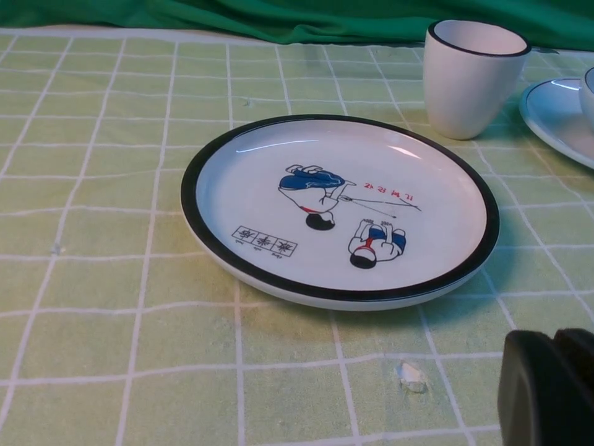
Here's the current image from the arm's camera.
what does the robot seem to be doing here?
maybe handling or arranging dishes
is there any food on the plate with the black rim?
no, it's empty
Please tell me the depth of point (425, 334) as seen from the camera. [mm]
About 278 mm
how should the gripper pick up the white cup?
grip it gently around its sides and keep it upright, since it could chip or break.
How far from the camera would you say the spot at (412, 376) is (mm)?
About 257 mm
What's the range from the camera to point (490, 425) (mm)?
About 239 mm
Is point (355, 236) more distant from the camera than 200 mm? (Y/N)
Y
